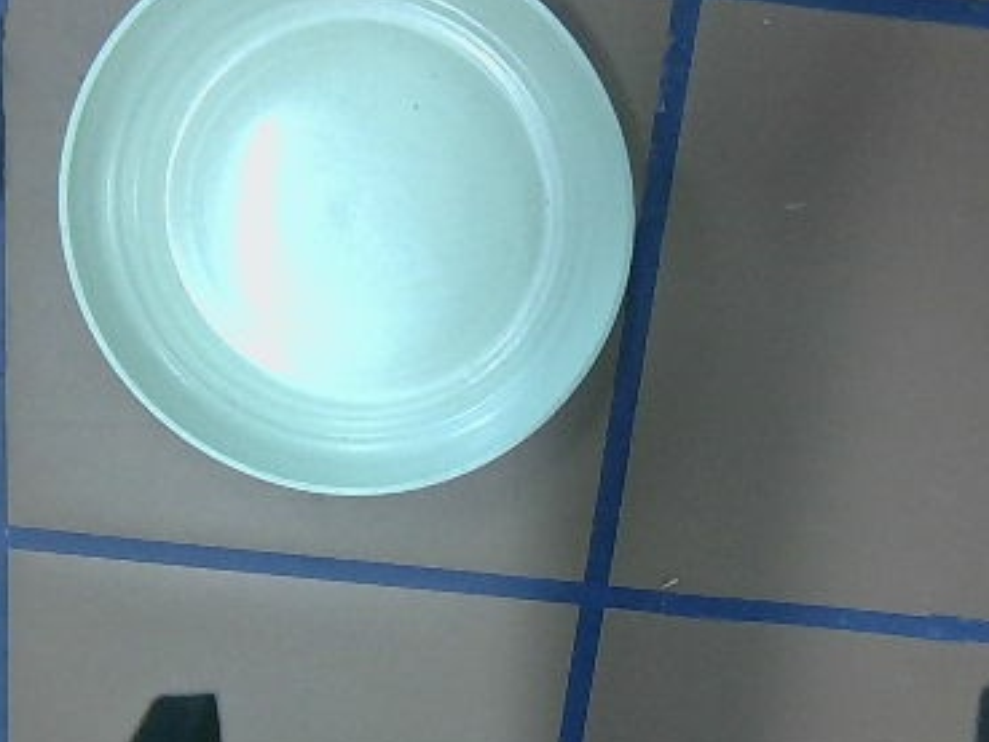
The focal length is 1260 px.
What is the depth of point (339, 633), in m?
0.508
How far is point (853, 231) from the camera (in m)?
0.456
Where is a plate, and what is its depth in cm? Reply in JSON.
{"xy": [352, 188], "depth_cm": 44.5}
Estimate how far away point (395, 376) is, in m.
0.465
